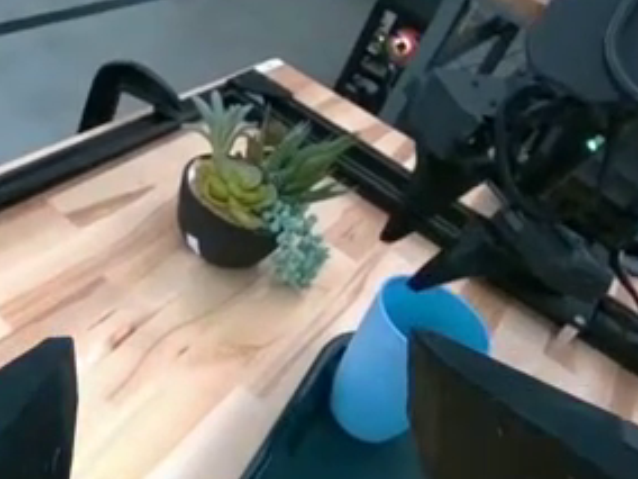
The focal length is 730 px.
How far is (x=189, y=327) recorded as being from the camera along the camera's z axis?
1.777 ft

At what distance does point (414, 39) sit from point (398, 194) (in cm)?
196.3

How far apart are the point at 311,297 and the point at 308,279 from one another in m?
0.015

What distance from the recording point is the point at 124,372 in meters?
0.480

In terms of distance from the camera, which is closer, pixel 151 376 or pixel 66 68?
pixel 151 376

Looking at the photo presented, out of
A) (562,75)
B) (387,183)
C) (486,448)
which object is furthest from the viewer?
(387,183)

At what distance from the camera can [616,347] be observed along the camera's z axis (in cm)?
75.8

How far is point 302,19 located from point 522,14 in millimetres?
1841

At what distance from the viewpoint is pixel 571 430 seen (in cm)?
7.9

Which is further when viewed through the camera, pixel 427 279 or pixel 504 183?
pixel 427 279

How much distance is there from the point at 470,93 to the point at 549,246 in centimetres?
9.7

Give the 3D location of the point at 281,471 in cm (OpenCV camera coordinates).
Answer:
(-2.6, 15.1, 47.8)

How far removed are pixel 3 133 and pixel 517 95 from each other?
6.138ft

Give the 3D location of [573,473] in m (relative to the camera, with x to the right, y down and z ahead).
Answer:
(0.023, 0.022, 0.074)

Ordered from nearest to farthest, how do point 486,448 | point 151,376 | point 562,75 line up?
point 486,448 < point 562,75 < point 151,376

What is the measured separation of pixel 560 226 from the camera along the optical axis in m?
0.442

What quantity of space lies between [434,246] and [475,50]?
2.267m

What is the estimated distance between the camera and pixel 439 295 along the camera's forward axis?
0.517 meters

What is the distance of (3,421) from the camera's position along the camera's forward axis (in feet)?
0.231

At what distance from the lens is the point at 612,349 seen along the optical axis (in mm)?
758

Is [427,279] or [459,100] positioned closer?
[459,100]

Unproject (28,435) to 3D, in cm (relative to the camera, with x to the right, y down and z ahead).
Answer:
(-3.2, 2.2, 7.6)

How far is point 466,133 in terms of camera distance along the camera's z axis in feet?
1.408
